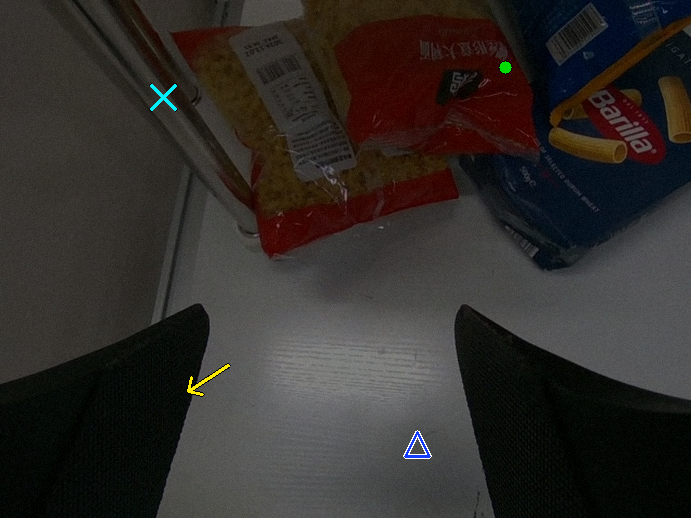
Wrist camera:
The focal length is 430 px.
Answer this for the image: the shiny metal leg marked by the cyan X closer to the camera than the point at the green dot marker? yes
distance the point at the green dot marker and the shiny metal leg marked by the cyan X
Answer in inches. I'd say 9.5 in.
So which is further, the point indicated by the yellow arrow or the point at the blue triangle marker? Looks like the point at the blue triangle marker.
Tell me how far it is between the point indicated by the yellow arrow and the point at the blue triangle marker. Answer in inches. Looks like 10.5 in.
